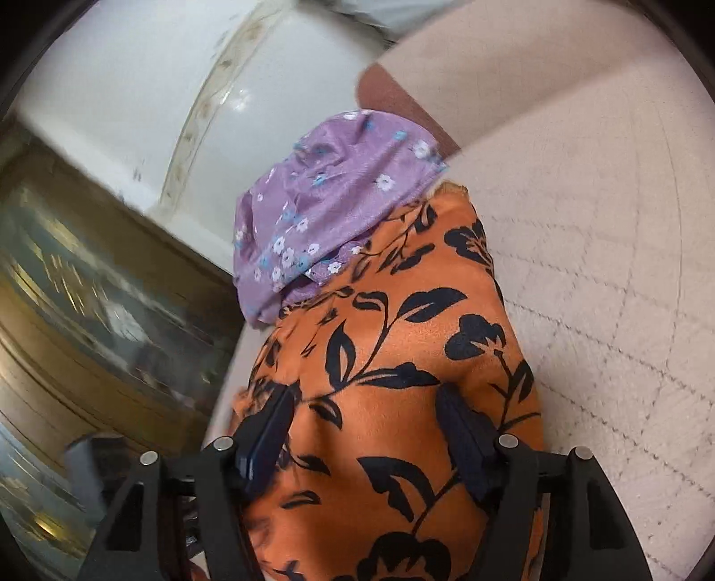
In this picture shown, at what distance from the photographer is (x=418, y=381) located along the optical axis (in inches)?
4.72

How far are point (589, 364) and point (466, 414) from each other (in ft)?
0.26

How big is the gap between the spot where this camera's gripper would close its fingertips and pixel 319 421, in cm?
3.2

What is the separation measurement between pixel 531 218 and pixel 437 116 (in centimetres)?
27.9

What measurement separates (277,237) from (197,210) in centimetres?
81.4

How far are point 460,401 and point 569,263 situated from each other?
0.389 ft

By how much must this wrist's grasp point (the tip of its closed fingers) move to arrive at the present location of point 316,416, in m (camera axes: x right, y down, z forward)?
(-0.025, 0.018, 0.010)

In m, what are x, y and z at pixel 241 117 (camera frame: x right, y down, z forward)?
(-0.361, -0.589, 0.609)

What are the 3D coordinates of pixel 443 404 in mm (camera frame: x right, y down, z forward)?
(33, 35, 102)

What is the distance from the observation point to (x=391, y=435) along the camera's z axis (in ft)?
0.37

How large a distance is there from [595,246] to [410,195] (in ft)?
0.86

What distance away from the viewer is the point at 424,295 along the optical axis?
0.14 metres

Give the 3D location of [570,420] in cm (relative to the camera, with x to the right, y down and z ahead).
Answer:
(9.9, 5.0, 9.6)

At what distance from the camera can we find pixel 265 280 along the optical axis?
1.293 ft

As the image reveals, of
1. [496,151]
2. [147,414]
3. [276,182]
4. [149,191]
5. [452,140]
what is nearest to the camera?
[496,151]

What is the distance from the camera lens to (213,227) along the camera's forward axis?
3.194 ft

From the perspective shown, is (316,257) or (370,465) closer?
(370,465)

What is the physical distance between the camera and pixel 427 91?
0.31 meters

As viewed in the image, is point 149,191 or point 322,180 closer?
point 322,180

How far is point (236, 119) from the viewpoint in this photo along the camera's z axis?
613 millimetres

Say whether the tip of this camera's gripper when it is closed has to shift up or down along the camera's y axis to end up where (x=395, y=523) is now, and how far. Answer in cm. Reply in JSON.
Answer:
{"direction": "down", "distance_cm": 5.0}

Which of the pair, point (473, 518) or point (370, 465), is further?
point (370, 465)

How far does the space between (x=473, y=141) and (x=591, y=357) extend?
15.07 inches

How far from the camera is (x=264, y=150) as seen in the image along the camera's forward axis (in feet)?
2.29

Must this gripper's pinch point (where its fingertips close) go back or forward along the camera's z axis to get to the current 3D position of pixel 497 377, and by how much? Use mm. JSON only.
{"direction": "back", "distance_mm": 23}

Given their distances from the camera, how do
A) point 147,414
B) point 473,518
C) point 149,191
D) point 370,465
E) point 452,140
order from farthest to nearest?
1. point 149,191
2. point 147,414
3. point 452,140
4. point 370,465
5. point 473,518

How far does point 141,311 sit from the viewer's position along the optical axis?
0.75m
